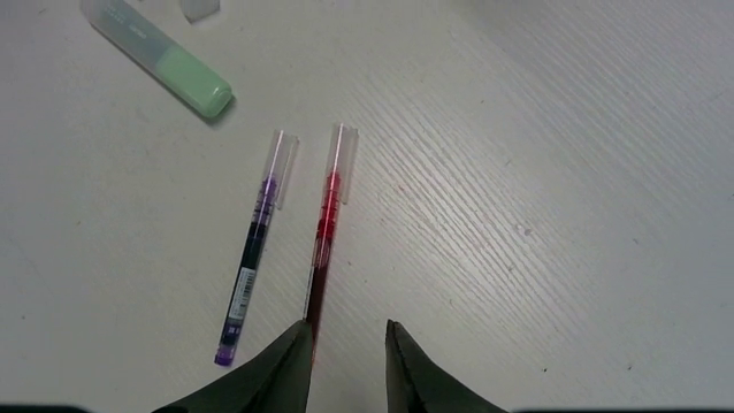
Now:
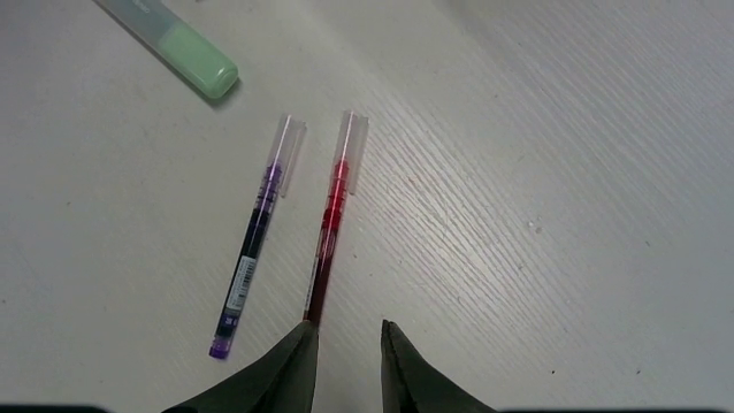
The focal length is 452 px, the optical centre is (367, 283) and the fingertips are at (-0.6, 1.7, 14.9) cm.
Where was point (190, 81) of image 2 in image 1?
[187, 102]
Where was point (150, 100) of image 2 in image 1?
[151, 122]
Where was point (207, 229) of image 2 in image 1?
[208, 243]
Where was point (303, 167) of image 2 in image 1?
[297, 179]
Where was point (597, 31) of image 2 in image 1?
[580, 33]
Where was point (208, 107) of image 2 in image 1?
[206, 125]
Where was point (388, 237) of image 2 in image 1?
[381, 244]
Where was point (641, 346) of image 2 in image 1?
[632, 343]
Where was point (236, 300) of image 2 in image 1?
[238, 310]
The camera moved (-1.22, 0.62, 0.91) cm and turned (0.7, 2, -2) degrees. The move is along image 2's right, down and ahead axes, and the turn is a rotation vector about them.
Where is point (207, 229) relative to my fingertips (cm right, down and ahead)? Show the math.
In image 1: (208, 243)
Lens distortion: small, but there's too little parallax to triangulate reliably
Depth ≈ 25.9 cm
Right of the camera = (x - centre x) × depth / focal length = (207 - 367) × 25.9 / 452 = -9.2 cm
Down from the camera = (y - centre y) × depth / focal length = (229 - 283) × 25.9 / 452 = -3.1 cm
From the fingertips = (right, down, depth) - fingertips = (-9.2, -3.1, 25.9) - (-0.6, 1.7, 14.9) = (-8.6, -4.8, 11.0) cm
Between the fingers? no
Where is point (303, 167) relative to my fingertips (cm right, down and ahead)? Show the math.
In image 1: (297, 179)
Lens distortion: small
Corrected for the turn = (297, 179) rotated by (-0.7, -2, 2) degrees = (285, 182)
Shift in x = 285 - 303 = -18 px
Pixels from centre = 285 - 367 = -82 px
Depth = (focal length × move right - pixels from centre × move ahead) / shift = (452 × (-1.22) - (-82) × 0.91) / (-18) = (-551.44 - (-74.62)) / (-18) = -476.82 / (-18) = 26.5 cm
Right of the camera = (x - centre x) × depth / focal length = (303 - 367) × 26.5 / 452 = -3.8 cm
Down from the camera = (y - centre y) × depth / focal length = (167 - 283) × 26.5 / 452 = -6.8 cm
From the fingertips = (right, down, depth) - fingertips = (-3.8, -6.8, 26.5) - (-0.6, 1.7, 14.9) = (-3.2, -8.5, 11.6) cm
Between the fingers? no
